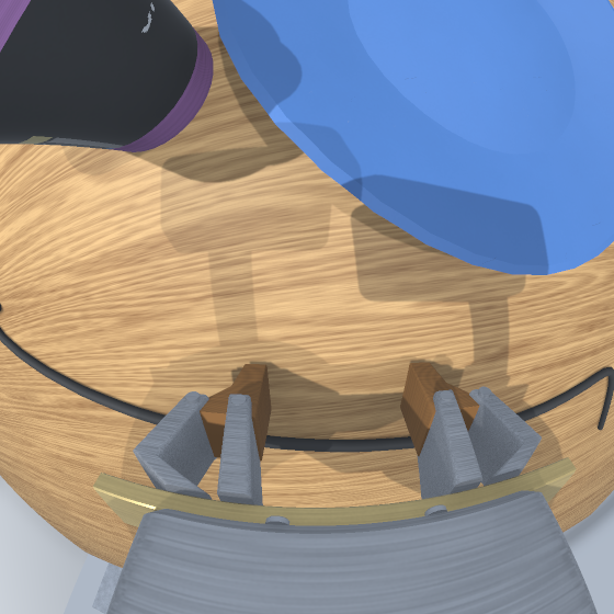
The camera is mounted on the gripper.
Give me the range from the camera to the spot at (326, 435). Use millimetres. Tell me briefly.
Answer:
About 123 mm.
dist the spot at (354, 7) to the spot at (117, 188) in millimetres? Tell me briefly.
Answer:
~103 mm
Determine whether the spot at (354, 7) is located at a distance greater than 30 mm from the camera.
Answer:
yep
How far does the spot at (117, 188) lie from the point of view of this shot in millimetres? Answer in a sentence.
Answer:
It's about 82 mm away.
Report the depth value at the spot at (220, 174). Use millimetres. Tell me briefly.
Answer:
Around 81 mm.
